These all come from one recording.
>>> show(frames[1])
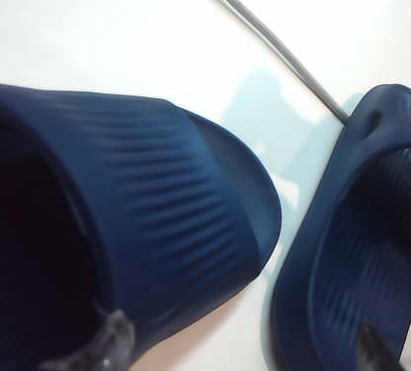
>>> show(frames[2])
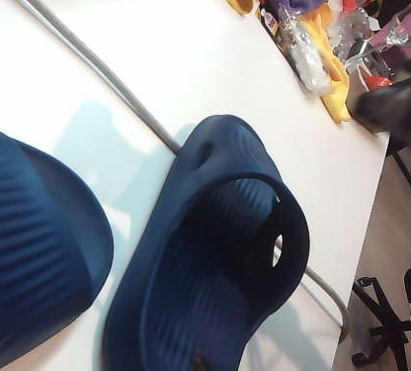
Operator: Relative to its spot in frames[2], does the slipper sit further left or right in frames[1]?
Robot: right
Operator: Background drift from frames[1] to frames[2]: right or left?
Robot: left
